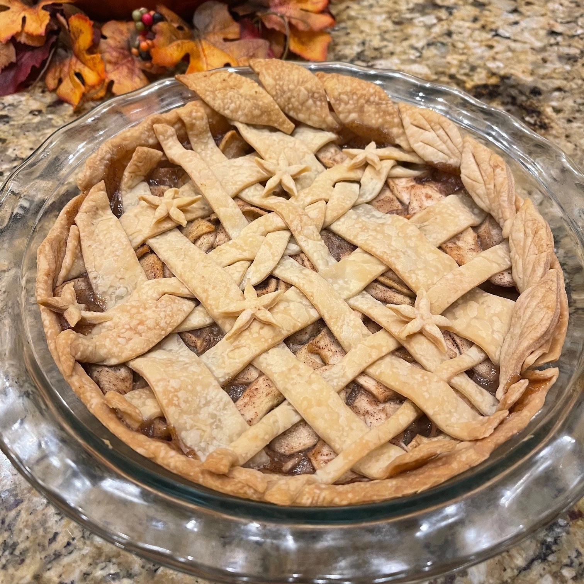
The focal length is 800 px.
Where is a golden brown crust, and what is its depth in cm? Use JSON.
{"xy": [257, 480], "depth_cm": 32.2}
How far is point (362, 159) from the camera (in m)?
0.42
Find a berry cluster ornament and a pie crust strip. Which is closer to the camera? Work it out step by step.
Berry cluster ornament: pixel (145, 32), depth ≈ 49.8 cm
Pie crust strip: pixel (289, 414), depth ≈ 35.0 cm
Compare the depths: 35.0 < 49.8
Closer to the camera: pie crust strip
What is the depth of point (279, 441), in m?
0.35
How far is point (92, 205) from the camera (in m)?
0.40
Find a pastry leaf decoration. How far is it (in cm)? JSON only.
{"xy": [530, 329], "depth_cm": 35.6}
